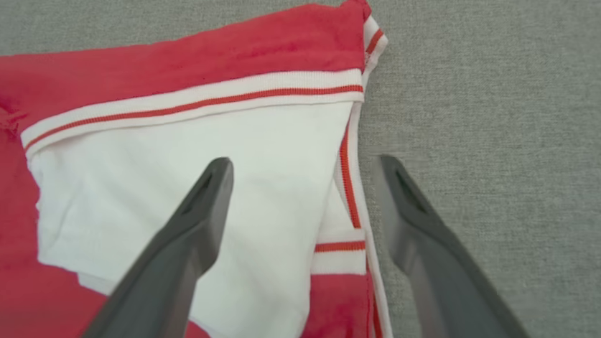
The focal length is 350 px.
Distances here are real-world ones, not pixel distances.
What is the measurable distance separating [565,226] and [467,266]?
11.7cm

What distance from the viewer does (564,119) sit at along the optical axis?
169mm

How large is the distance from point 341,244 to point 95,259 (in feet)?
0.347

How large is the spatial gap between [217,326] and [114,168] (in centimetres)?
8.4

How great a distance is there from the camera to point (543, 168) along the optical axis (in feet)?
0.536

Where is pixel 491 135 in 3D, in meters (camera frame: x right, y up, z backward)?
(0.091, 0.016, -0.170)

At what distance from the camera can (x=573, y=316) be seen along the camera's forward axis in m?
0.148

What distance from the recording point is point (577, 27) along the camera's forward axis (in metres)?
0.183

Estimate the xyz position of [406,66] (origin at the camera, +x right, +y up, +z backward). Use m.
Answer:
(0.056, 0.054, -0.184)

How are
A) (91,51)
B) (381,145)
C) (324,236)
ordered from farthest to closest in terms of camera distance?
(91,51)
(381,145)
(324,236)

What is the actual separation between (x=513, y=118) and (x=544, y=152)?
20 mm

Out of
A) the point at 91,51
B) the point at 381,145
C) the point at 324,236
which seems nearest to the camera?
the point at 324,236

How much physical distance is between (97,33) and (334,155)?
0.574ft

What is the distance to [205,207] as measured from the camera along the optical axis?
8.5 centimetres

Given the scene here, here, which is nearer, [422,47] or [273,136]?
[273,136]

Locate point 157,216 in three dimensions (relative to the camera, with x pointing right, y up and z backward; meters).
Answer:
(-0.062, -0.021, -0.154)

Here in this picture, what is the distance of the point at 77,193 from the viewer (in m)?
0.160

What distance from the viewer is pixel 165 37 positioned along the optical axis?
8.14 inches

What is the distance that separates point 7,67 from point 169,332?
0.206 metres

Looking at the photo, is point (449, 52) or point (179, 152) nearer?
point (179, 152)

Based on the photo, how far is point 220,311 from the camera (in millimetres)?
141

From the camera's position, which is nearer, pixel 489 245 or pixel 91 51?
pixel 489 245

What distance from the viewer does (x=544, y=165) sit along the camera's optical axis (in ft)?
0.537
